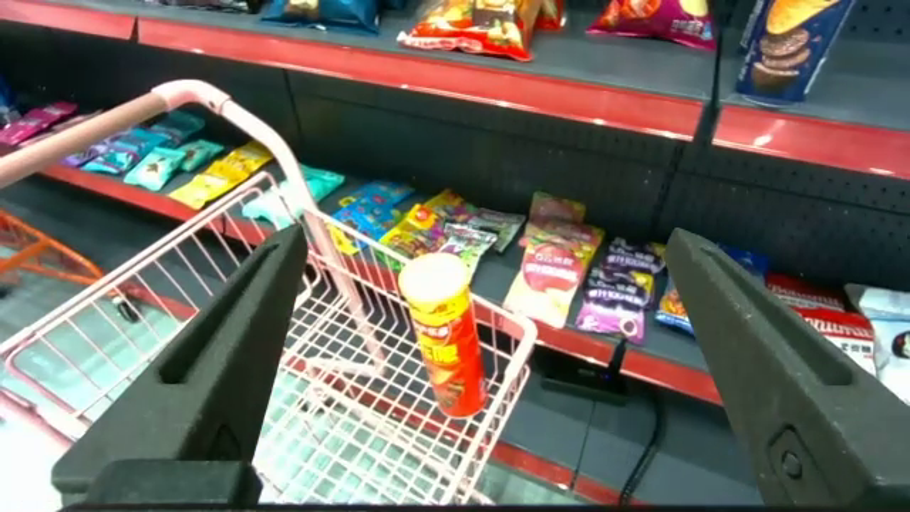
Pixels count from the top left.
the can_width (meters): 0.064
the can distance from lens (meters): 0.464
